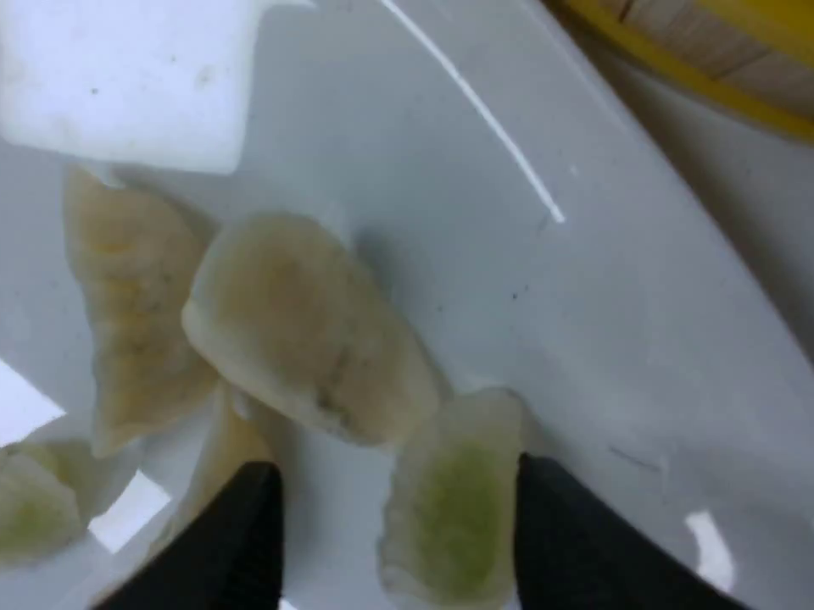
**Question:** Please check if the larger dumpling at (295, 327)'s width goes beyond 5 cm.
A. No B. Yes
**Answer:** A. No

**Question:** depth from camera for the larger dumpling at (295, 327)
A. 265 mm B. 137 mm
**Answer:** B. 137 mm

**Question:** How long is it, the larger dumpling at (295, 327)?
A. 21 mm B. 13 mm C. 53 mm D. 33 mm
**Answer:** C. 53 mm

